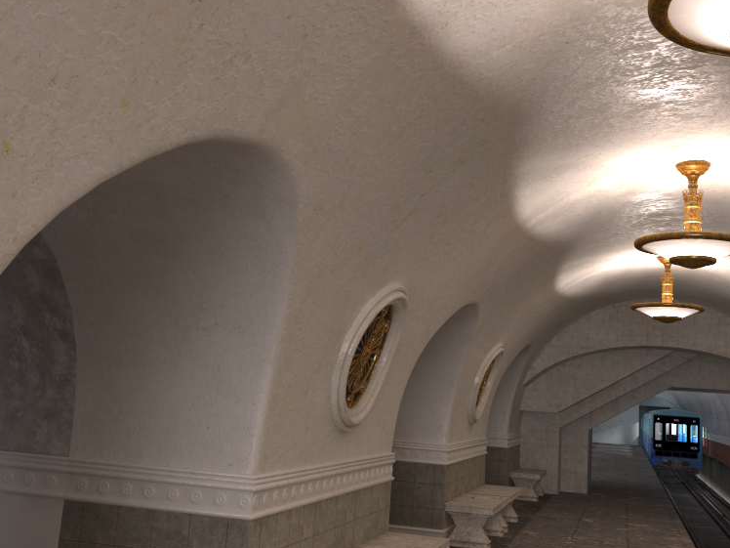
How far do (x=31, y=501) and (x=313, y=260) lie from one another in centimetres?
245

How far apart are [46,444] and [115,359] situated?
2.42 ft

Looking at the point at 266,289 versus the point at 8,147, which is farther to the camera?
the point at 266,289

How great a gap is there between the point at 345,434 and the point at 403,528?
448 cm

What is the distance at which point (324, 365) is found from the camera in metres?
6.17

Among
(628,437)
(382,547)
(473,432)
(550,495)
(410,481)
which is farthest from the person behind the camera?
(628,437)

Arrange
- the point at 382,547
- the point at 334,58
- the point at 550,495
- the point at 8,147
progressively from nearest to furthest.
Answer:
the point at 8,147 → the point at 334,58 → the point at 382,547 → the point at 550,495

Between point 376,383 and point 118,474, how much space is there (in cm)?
245

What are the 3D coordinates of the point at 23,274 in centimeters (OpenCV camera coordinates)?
(-218, 0, 562)

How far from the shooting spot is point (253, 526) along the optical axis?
5311 millimetres

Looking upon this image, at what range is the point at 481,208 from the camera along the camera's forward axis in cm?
716

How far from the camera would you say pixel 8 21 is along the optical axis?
2474 mm

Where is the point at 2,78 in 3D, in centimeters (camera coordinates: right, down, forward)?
(-107, -58, 257)

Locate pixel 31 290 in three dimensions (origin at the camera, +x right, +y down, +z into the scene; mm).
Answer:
(-2151, 105, 5666)

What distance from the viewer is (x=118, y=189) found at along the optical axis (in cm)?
482

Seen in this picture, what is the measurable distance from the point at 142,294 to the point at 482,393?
27.5ft

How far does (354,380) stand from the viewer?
22.6 feet

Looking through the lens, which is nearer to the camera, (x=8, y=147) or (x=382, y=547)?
(x=8, y=147)

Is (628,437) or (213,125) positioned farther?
(628,437)

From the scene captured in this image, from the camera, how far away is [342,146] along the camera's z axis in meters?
4.59

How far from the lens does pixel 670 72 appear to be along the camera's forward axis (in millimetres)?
5640

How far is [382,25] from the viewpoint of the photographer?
3916mm

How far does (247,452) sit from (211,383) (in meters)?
0.48
